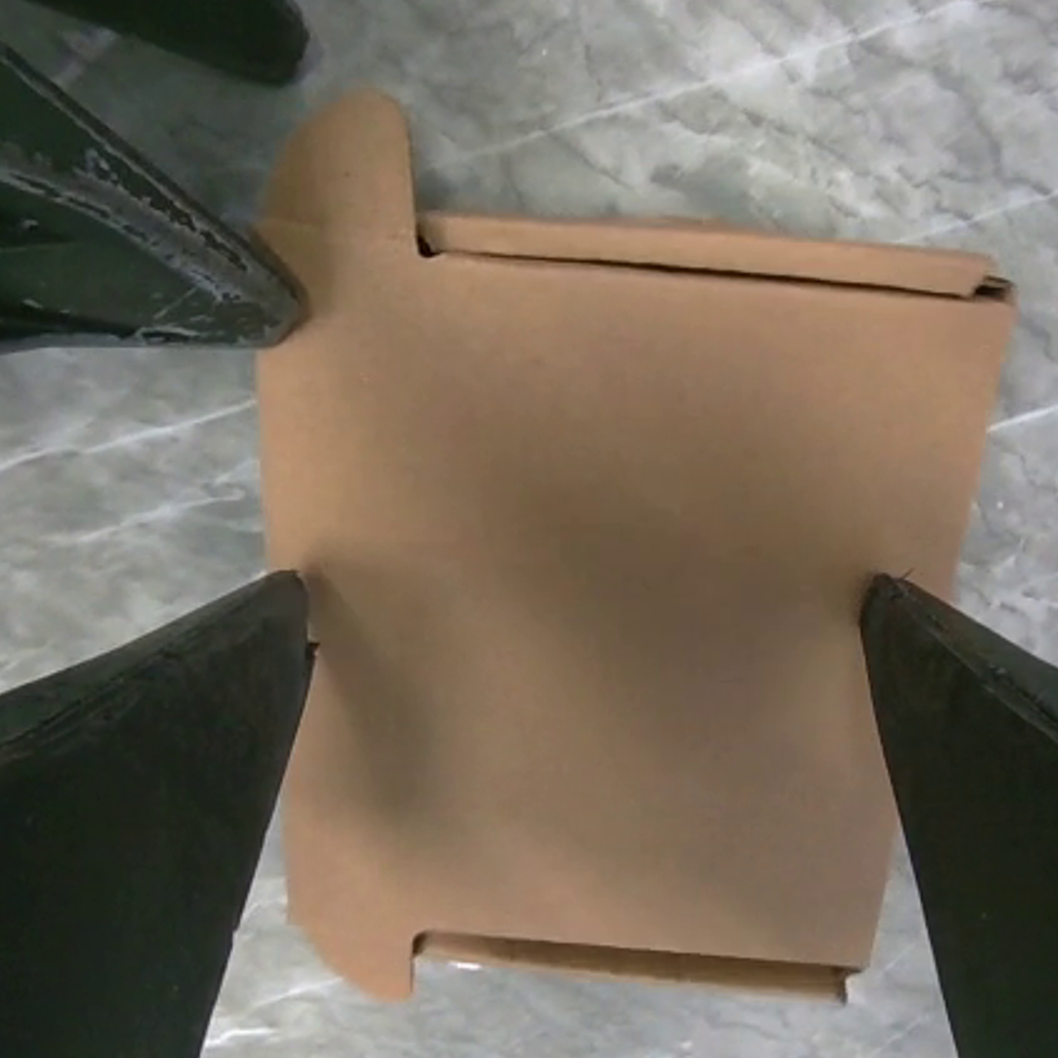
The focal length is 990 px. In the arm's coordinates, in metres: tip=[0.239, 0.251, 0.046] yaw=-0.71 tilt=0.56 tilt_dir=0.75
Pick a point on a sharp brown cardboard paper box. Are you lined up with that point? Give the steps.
Sharp brown cardboard paper box: pixel (596, 471)
Spot straight below the gripper: (582, 583)
Error right in the picture: about 0.003 m
Error up in the picture: about 0.018 m
Picture right, in the arm's axes = (cos(yaw), sin(yaw)) = (cos(-0.71), sin(-0.71)) = (0.758, -0.652)
Picture up, in the arm's axes = (-sin(yaw), cos(yaw)) = (0.652, 0.758)
Move = error right * picture right + error up * picture up = 0.003 * (0.758, -0.652) + 0.018 * (0.652, 0.758) = (0.014, 0.012) m
New position = tip + move = (0.239, 0.251) + (0.014, 0.012) = (0.253, 0.263) m
Distance to move = sqrt(0.014^2 + 0.012^2) = 0.018 m
Lined up (within 0.02 m)? 0.018 < 0.02, so yes
